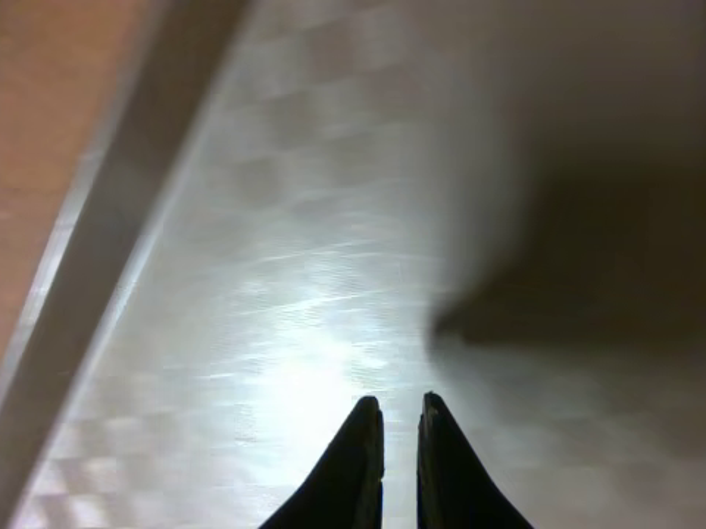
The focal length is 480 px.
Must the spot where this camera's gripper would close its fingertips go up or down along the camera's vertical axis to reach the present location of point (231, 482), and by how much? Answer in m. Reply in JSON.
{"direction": "down", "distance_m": 0.031}

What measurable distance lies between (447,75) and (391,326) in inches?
2.42

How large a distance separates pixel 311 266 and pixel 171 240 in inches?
1.60

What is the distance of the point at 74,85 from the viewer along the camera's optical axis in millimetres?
132

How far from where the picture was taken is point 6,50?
0.136 metres

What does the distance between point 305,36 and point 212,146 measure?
36 millimetres

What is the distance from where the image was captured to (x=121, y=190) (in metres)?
0.135

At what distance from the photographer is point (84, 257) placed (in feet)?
0.471

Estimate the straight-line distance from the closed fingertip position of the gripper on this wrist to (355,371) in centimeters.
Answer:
3.4

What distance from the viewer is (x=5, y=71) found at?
137 millimetres

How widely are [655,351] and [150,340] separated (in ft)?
0.441

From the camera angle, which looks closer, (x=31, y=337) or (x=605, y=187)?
(x=605, y=187)

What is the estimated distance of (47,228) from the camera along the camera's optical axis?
5.70 inches

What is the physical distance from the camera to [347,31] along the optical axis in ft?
0.358

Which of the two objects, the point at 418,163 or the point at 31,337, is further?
the point at 31,337

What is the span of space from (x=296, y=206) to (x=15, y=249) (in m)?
0.091

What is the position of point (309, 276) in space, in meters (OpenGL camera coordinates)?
(-0.011, -0.003, -0.125)

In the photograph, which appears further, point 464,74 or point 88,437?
point 88,437

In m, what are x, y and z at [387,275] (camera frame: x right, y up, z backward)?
(0.009, -0.003, -0.119)

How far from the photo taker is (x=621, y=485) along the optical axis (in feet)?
0.374

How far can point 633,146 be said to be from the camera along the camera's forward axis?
0.097 meters

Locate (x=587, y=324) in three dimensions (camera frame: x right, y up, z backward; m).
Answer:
(0.055, -0.014, -0.108)

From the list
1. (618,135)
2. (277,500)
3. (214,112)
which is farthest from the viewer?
(277,500)

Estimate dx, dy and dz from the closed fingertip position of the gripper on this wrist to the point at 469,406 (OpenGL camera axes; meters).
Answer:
(0.022, -0.002, -0.026)

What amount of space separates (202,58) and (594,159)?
9.6 cm

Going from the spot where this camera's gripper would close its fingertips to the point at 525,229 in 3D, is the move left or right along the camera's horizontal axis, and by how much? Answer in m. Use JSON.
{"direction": "right", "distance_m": 0.032}

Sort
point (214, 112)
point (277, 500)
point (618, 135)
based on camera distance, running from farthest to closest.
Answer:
point (277, 500) > point (214, 112) > point (618, 135)
